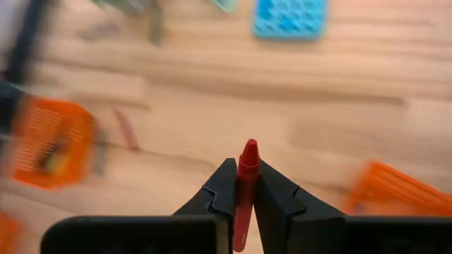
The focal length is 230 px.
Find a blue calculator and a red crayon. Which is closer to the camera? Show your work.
Blue calculator: at (287, 18), depth ~ 35.6 cm
Red crayon: at (248, 159), depth ~ 8.7 cm
Compare the depths: 8.7 < 35.6
Closer to the camera: red crayon
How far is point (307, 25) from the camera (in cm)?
34.6
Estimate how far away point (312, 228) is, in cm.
5.0
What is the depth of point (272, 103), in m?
0.362
